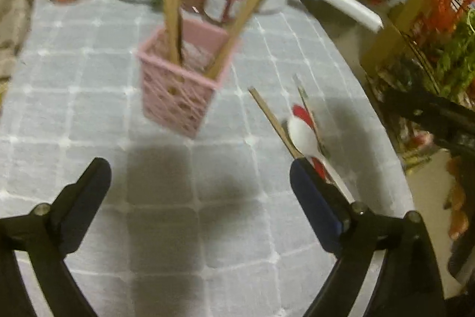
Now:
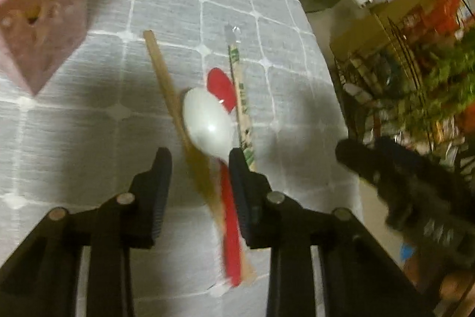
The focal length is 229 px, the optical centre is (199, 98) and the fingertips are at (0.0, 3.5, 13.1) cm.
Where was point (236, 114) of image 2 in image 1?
[314, 131]
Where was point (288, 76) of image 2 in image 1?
[337, 100]
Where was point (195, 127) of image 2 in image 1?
[298, 141]
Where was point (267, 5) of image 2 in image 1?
[312, 52]
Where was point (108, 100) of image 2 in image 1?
[243, 133]
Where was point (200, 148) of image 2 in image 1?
[305, 156]
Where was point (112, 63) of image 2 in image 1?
[237, 110]
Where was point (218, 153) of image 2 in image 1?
[312, 155]
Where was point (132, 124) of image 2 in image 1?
[262, 147]
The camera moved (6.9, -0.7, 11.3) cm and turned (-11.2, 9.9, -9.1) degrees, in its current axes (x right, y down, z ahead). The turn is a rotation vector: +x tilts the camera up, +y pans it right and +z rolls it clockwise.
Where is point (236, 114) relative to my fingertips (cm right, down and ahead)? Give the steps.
In image 1: (314, 131)
Lens distortion: too large to triangulate
Estimated depth ≈ 19.7 cm
Right of the camera = (x - centre x) · depth / focal length = (236 - 199) · 19.7 / 229 = 3.2 cm
Down from the camera = (y - centre y) · depth / focal length = (114 - 98) · 19.7 / 229 = 1.4 cm
Offset = (right, down, depth) - fingertips = (3.2, 1.4, 19.7) - (0.0, 3.5, 13.1) = (3.2, -2.1, 6.6) cm
Between the fingers? no
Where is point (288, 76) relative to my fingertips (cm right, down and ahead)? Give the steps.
In image 1: (337, 100)
Lens distortion: too large to triangulate
Estimated depth ≈ 24.3 cm
Right of the camera ≈ 10.0 cm
Down from the camera ≈ -2.5 cm
Offset = (right, down, depth) - fingertips = (10.0, -2.5, 24.3) - (0.0, 3.5, 13.1) = (10.0, -6.0, 11.2) cm
Between the fingers? no
